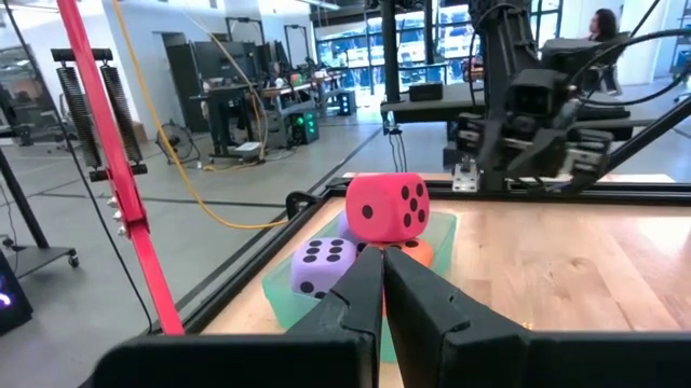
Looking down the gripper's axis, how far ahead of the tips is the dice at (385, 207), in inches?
11.0 inches

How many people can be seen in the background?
One

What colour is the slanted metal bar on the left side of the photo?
Pinkish red

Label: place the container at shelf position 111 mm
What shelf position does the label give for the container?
111 mm

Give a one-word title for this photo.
Robotics

